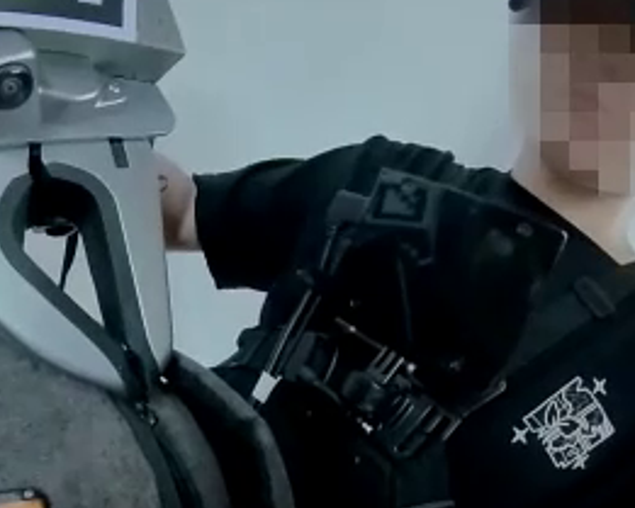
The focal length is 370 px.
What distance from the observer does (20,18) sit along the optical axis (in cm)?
9.1

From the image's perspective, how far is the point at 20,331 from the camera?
0.090 m

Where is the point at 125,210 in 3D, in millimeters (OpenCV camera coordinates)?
(-70, -20, 130)

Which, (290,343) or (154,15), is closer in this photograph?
(154,15)

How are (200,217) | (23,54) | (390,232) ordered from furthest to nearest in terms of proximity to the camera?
(200,217)
(390,232)
(23,54)

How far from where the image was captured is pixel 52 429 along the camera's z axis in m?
0.105

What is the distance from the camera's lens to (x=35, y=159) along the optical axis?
112mm

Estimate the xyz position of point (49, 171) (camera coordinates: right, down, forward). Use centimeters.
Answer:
(-9.3, -3.6, 11.3)

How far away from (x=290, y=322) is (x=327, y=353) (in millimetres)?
36

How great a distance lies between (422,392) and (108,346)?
215 millimetres

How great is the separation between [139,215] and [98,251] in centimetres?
2.2

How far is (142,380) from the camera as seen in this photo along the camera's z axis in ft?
0.378

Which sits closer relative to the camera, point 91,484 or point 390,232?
point 91,484

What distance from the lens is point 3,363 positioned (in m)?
0.118

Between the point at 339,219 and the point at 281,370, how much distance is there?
11.6 cm

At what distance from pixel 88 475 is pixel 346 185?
0.323 meters

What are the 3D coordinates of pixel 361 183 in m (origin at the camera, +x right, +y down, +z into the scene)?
(0.041, -0.064, 0.368)

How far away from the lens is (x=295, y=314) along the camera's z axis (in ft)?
0.940

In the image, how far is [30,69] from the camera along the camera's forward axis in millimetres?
93

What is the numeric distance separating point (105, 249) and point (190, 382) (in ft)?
0.213

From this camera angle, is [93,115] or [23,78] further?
[93,115]

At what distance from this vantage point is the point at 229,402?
0.137m

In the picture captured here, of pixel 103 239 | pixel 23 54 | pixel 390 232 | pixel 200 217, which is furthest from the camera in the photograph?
pixel 200 217
